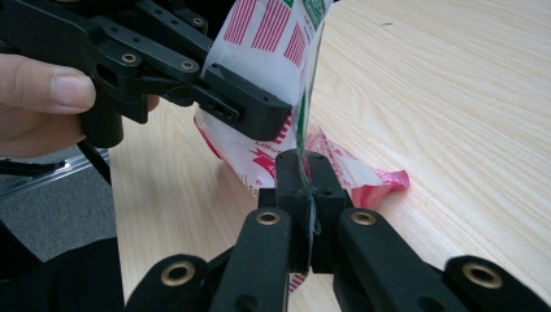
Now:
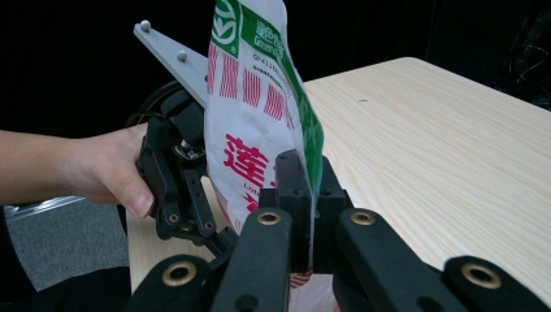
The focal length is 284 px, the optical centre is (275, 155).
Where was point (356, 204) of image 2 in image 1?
[389, 149]
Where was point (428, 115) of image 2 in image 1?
[472, 34]
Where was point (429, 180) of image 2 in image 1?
[481, 113]
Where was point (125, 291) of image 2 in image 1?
hidden
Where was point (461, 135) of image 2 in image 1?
[520, 55]
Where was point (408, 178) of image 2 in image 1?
[454, 113]
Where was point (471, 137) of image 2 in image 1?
[533, 55]
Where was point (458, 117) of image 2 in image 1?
[513, 33]
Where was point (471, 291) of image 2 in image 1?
on the gripper
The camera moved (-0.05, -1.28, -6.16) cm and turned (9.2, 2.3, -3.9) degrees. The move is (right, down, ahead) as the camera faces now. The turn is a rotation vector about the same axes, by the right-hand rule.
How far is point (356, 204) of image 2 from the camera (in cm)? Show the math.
In image 1: (389, 149)
Lens distortion: small
Without the rotation = (389, 149) rotated by (-9.2, -2.3, 3.9) degrees = (376, 202)
Disparity in x = 376 − 356 = 20 px
Pixels from centre = 376 − 275 = 101 px
Depth = (focal length × move right − pixels from centre × move ahead) ÷ disparity = (284 × (-0.05) − 101 × (-6.16)) ÷ 20 = (-14.2 − (-622.16)) ÷ 20 = 607.96 ÷ 20 = 30.4 cm
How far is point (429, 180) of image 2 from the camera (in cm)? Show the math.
In image 1: (481, 113)
Lens distortion: small
Without the rotation = (481, 113) rotated by (-9.2, -2.3, 3.9) degrees = (464, 173)
Disparity in x = 464 − 429 = 35 px
Pixels from centre = 464 − 275 = 189 px
Depth = (focal length × move right − pixels from centre × move ahead) ÷ disparity = (284 × (-0.05) − 189 × (-6.16)) ÷ 35 = (-14.2 − (-1164.24)) ÷ 35 = 1150.04 ÷ 35 = 32.9 cm
